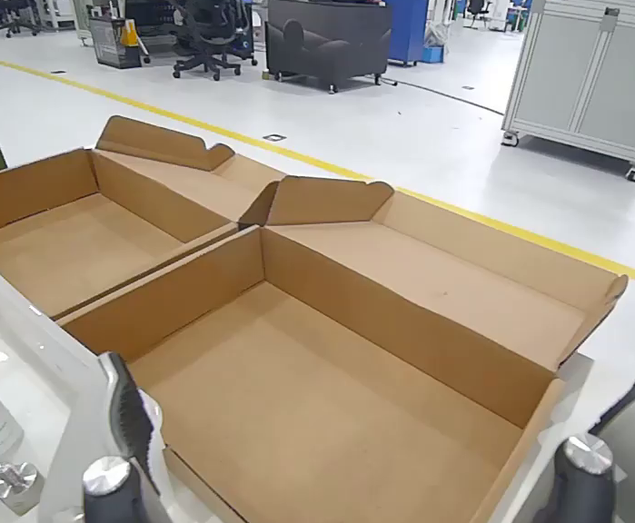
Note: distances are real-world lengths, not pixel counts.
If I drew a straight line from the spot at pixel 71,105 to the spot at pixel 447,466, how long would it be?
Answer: 3.65 m
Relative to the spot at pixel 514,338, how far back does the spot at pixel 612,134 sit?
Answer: 2.07 m
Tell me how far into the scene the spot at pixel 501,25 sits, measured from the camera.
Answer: 5.78 m
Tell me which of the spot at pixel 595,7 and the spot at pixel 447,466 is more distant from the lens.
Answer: The spot at pixel 595,7
